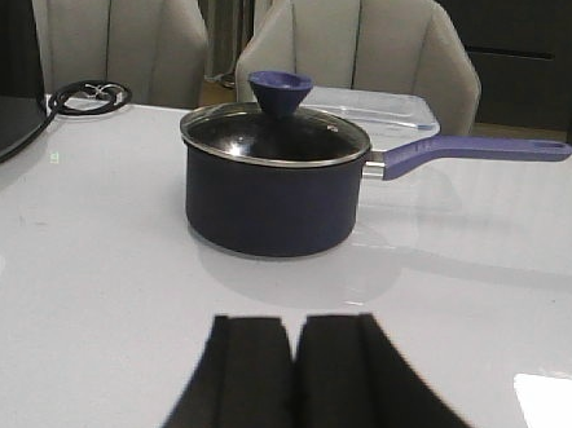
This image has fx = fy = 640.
In this picture, how far from the camera is the surface at x=131, y=295 (mm)? Roughly is fine. Leave out the unit. 479
How far off is the surface at x=89, y=29 from whoever took this picture (mm)? Roughly is fine. Leave out the unit. 1674
At what distance from the camera does the surface at x=387, y=171 appear (mm)? Roughly is fine. Leave out the unit. 579
